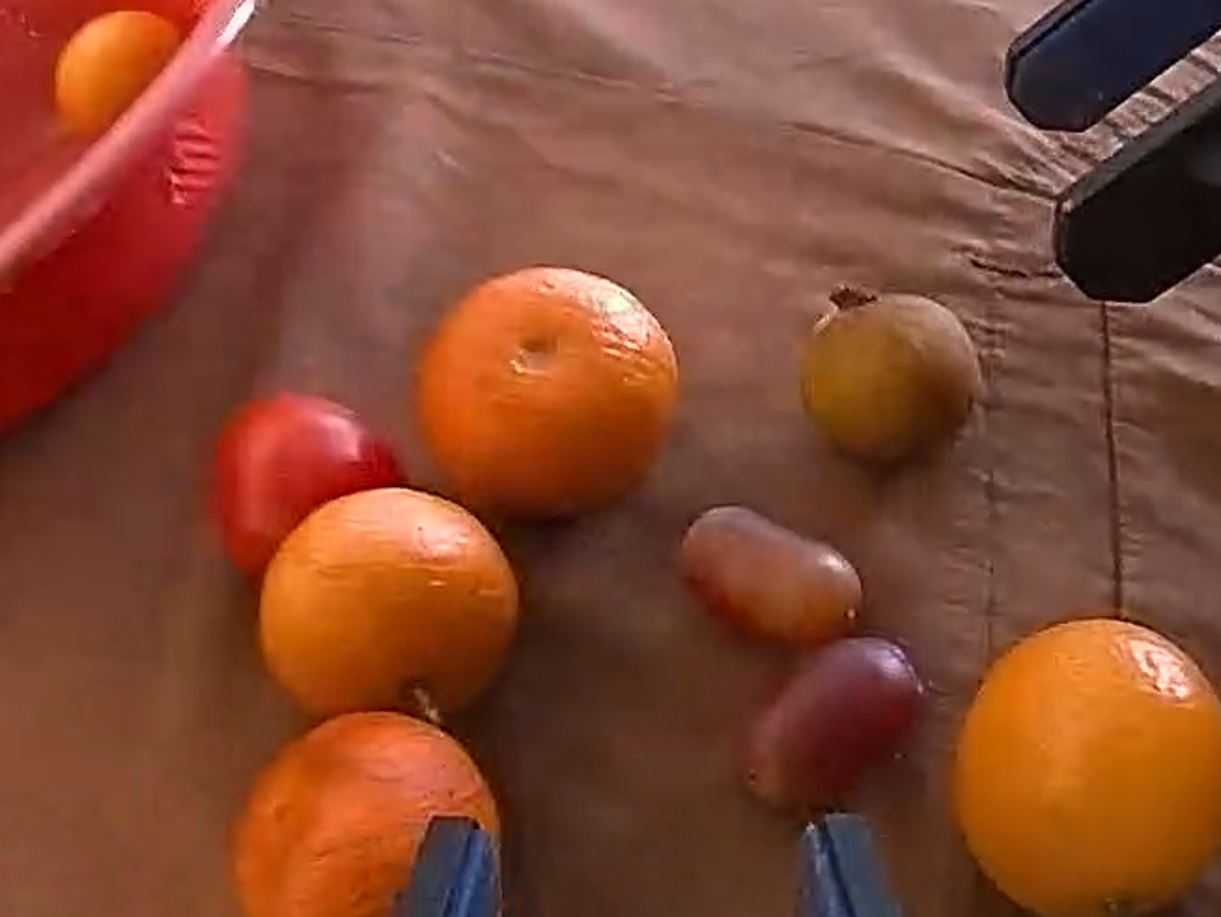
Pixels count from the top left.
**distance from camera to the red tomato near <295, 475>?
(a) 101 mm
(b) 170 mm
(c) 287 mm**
b

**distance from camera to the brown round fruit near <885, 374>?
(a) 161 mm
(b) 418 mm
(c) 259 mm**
a

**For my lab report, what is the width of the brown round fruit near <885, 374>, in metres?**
0.027 m

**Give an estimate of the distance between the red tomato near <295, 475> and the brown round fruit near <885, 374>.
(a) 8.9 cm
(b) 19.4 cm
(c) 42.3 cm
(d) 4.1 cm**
a

